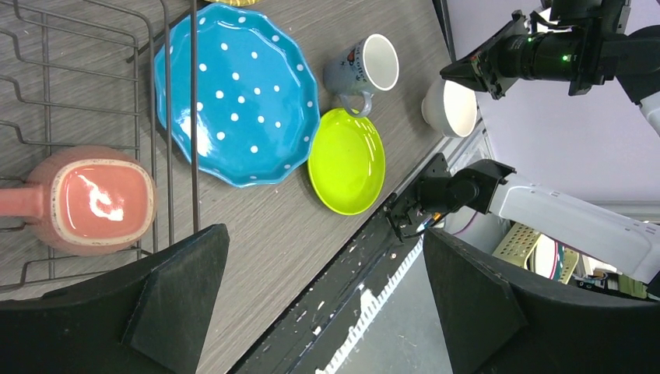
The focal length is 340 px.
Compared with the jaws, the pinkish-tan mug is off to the left.
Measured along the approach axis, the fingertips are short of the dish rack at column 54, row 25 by 0.201 m.
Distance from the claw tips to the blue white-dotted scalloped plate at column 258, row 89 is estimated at 0.291 m.
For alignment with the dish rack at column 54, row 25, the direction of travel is left.
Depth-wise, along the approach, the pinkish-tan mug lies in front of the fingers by 0.031 m.
